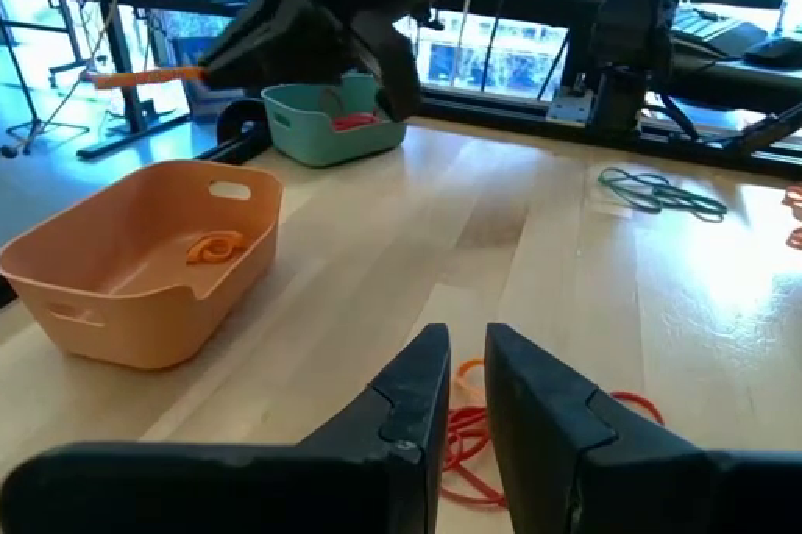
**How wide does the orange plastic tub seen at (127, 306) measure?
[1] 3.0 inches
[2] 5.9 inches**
[2] 5.9 inches

